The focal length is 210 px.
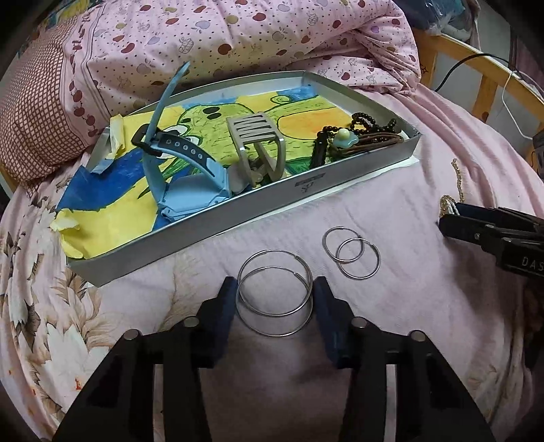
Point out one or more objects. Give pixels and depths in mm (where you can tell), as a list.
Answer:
- grey tray (238, 218): 137 mm
- blue watch (190, 170)
- crayon drawing (102, 211): 150 mm
- pink apple-print quilt (238, 41)
- wooden bed rail (483, 88)

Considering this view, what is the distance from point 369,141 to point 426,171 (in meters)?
0.081

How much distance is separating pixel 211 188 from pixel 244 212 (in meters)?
0.030

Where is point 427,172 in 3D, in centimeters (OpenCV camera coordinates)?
(16.8, -6.1, 17.6)

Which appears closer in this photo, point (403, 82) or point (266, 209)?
point (266, 209)

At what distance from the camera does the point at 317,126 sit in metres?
0.226

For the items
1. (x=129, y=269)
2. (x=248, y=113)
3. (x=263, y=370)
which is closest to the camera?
(x=263, y=370)

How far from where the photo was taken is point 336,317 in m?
0.081

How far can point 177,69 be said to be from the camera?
0.201 meters

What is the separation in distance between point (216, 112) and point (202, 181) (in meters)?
0.176

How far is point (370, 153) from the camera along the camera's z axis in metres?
0.144

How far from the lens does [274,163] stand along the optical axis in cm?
14.8

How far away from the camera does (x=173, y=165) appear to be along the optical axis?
0.620 feet

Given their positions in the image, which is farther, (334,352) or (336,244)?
(336,244)

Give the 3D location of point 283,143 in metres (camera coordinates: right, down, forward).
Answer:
(0.006, -0.054, 0.125)

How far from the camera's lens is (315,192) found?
15.6cm

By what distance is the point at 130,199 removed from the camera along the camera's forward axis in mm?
165

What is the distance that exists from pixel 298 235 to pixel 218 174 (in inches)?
2.63
